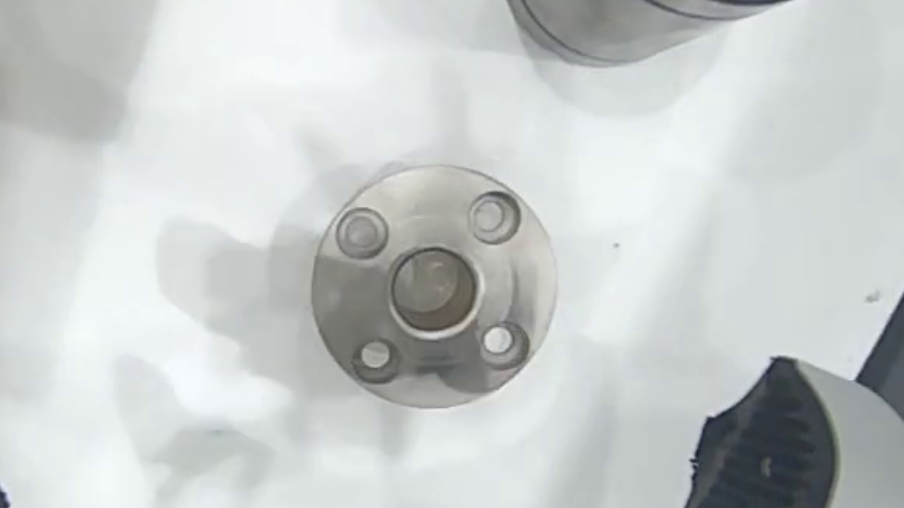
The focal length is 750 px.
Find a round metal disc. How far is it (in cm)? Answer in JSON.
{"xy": [430, 287], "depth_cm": 16.6}
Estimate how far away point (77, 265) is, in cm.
19.1
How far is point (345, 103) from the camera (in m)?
0.181
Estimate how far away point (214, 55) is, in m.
0.179
